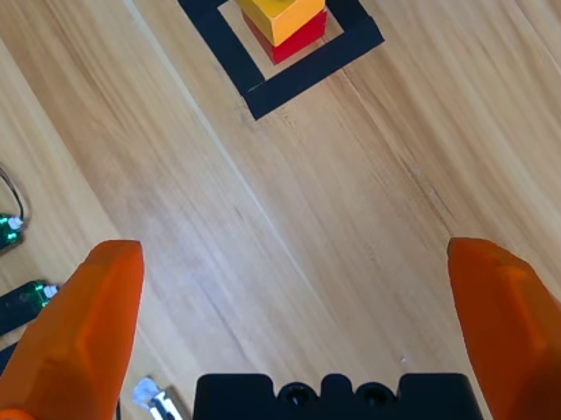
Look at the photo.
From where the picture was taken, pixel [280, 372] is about 14 inches away.
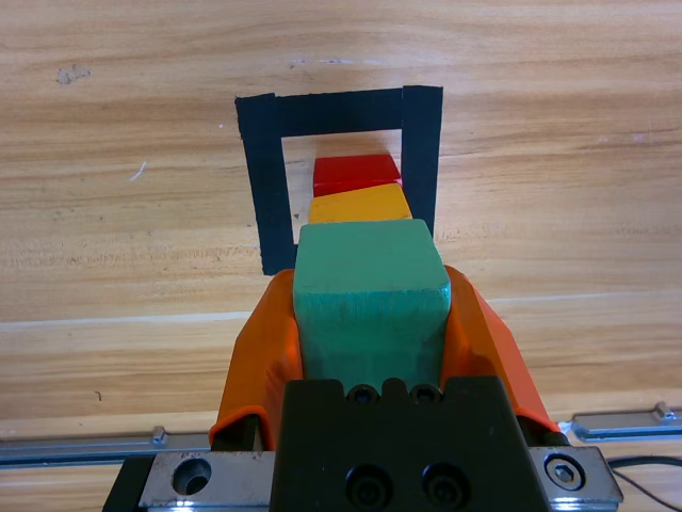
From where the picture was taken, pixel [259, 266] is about 10 inches away.
